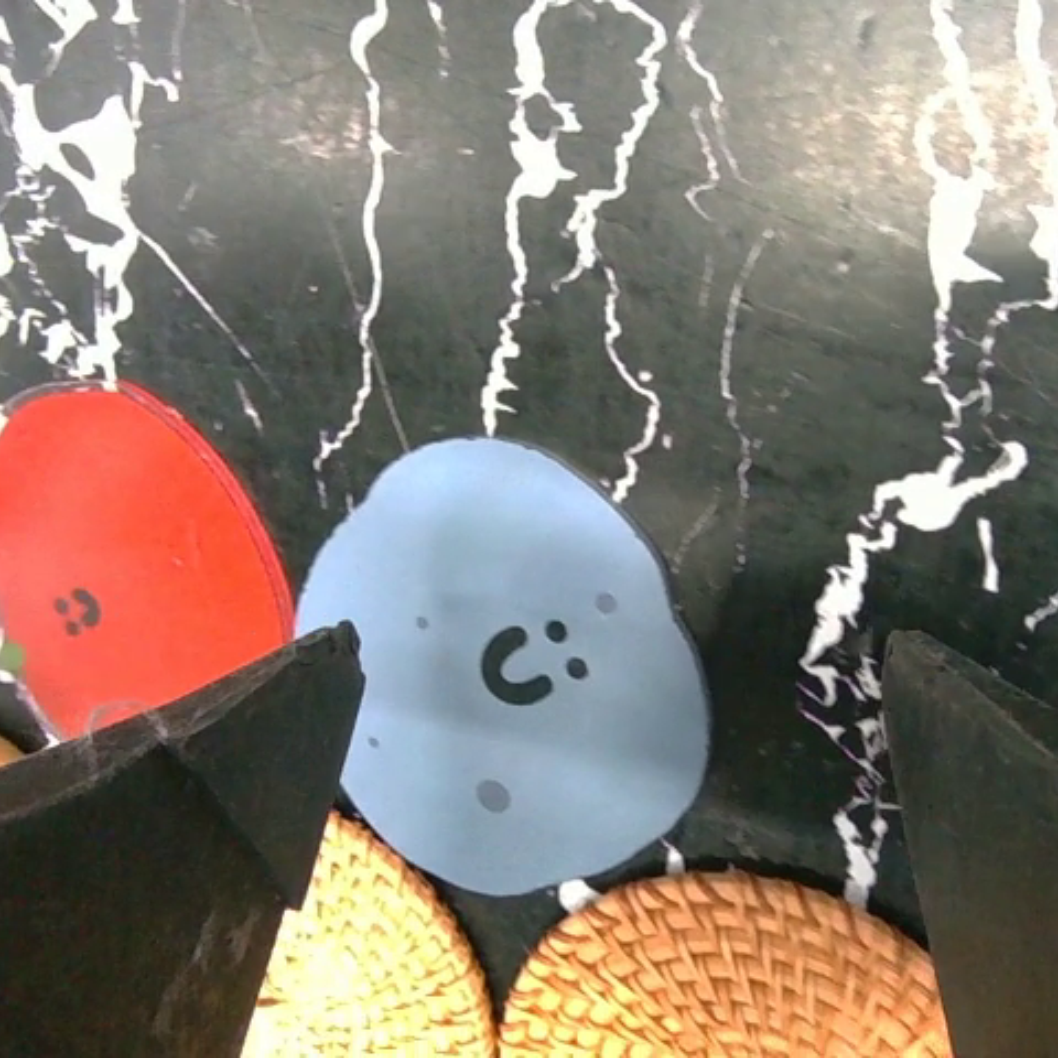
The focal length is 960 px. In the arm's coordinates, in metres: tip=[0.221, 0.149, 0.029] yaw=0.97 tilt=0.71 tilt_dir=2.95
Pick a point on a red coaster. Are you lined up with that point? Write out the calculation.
Red coaster: pixel (137, 594)
Where the gripper would land if lowered vertically: (645, 621)
Gap right in the image ≈ -0.112 m
Gap up in the image ≈ -0.005 m, ignoring height (the point only appears above the landing spot because of the viewpoint)
Image right, in the arm's axes = (cos(yaw), sin(yaw)) = (cos(0.97), sin(0.97)) = (0.565, 0.825)
Image up, in the arm's axes = (-sin(yaw), cos(yaw)) = (-0.825, 0.565)
Move = gap right × image right + gap up × image up = -0.112 × (0.565, 0.825) + (-0.005) × (-0.825, 0.565) = (-0.059, -0.095) m
Goal = tip + move = (0.221, 0.149) + (-0.059, -0.095) = (0.162, 0.054) m
Length of the move = √((-0.059)² + (-0.095)²) = 0.112 m
Lined up (within 0.02 m)? 0.112 ≥ 0.02, so no
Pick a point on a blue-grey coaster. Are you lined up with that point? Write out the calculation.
Blue-grey coaster: pixel (527, 748)
Where the gripper would land if lowered vertically: (645, 621)
Gap right in the image ≈ -0.024 m
Gap up in the image ≈ -0.027 m
Image right, in the arm's axes = (cos(yaw), sin(yaw)) = (cos(0.97), sin(0.97)) = (0.565, 0.825)
Image up, in the arm's axes = (-sin(yaw), cos(yaw)) = (-0.825, 0.565)
Move = gap right × image right + gap up × image up = -0.024 × (0.565, 0.825) + (-0.027) × (-0.825, 0.565) = (0.009, -0.035) m
Goal = tip + move = (0.221, 0.149) + (0.009, -0.035) = (0.230, 0.114) m
Length of the move = √(0.009² + (-0.035)²) = 0.036 m
Lined up (within 0.02 m)? 0.036 ≥ 0.02, so no
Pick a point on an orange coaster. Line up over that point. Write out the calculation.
Orange coaster: pixel (710, 964)
Where the gripper would land if lowered vertically: (645, 621)
Gap right in the image ≈ 0.012 m
Gap up in the image ≈ -0.063 m
Image right, in the arm's axes = (cos(yaw), sin(yaw)) = (cos(0.97), sin(0.97)) = (0.565, 0.825)
Image up, in the arm's axes = (-sin(yaw), cos(yaw)) = (-0.825, 0.565)
Move = gap right × image right + gap up × image up = 0.012 × (0.565, 0.825) + (-0.063) × (-0.825, 0.565) = (0.059, -0.026) m
Goal = tip + move = (0.221, 0.149) + (0.059, -0.026) = (0.280, 0.123) m
Length of the move = √(0.059² + (-0.026)²) = 0.064 m
Lined up already (within 0.02 m)? 0.064 ≥ 0.02, so no
